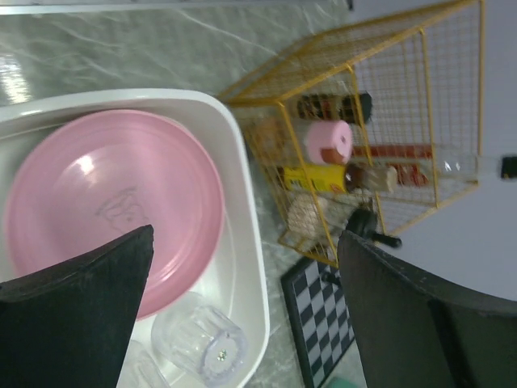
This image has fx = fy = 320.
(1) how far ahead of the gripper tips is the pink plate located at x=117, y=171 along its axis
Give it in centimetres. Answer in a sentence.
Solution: Only counting the approach direction, the pink plate is forward of the fingertip plane by 12 centimeters.
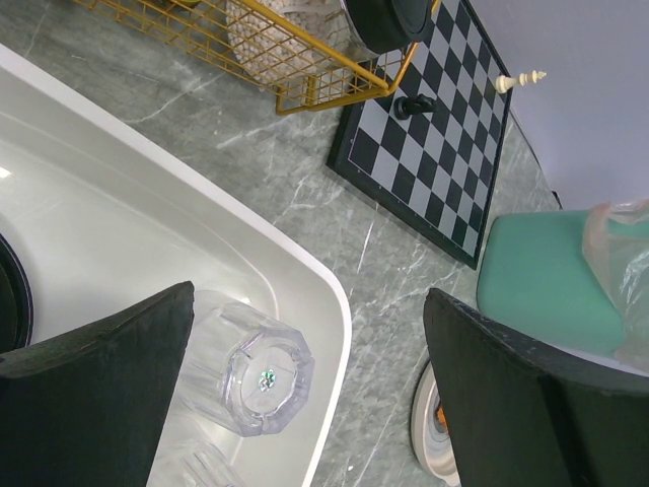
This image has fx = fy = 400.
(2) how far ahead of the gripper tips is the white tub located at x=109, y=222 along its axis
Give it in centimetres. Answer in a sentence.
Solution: Only counting the approach direction, the white tub is forward of the fingertip plane by 8 centimeters.
